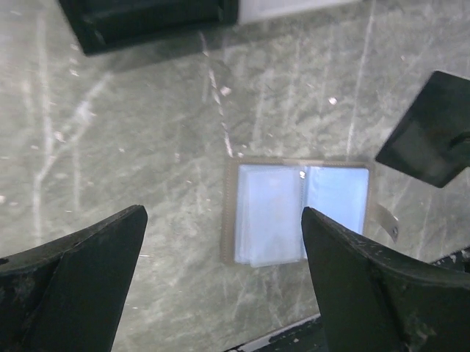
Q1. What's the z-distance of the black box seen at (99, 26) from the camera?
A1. ~191 mm.

